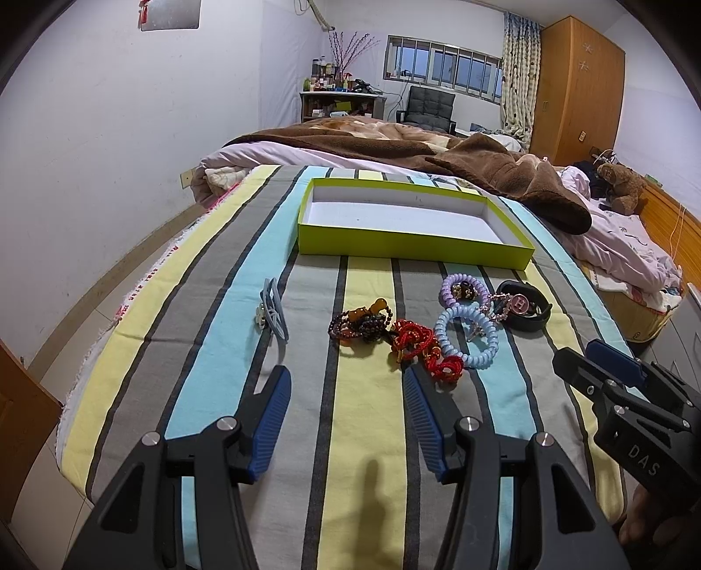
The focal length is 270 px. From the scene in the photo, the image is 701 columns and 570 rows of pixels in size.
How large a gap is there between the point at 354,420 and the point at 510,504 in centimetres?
11.5

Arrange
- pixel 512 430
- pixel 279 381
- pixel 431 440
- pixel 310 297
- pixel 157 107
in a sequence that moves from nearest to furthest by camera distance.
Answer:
1. pixel 431 440
2. pixel 279 381
3. pixel 512 430
4. pixel 310 297
5. pixel 157 107

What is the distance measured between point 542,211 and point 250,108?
6.012 feet

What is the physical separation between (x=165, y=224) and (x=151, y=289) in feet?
4.159

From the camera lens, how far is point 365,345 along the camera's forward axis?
7.59 inches

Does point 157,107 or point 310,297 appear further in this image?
point 157,107

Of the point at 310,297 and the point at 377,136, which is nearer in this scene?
the point at 310,297

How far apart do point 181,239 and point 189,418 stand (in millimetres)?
230

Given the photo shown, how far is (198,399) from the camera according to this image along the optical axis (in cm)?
14.7

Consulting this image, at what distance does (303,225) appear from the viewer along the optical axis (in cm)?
24.6

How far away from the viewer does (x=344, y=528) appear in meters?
0.101

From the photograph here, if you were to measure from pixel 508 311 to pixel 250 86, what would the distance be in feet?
6.551

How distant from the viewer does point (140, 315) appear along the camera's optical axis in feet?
0.619

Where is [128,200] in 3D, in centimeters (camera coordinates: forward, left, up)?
(86.2, 99.1, 46.5)

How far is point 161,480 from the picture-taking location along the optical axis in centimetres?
4.7

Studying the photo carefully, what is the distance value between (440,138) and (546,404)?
1186 mm

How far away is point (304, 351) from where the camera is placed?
186 millimetres

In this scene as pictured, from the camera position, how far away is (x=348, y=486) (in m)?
0.120

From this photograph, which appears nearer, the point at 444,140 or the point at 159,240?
the point at 444,140

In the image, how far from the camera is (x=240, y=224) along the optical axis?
30.8 centimetres

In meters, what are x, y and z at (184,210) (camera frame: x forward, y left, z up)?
(1.256, 0.907, 0.514)

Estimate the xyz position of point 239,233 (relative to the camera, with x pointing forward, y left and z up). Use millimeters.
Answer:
(291, 125, 80)

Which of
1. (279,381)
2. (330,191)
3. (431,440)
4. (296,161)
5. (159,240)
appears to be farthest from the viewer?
(159,240)
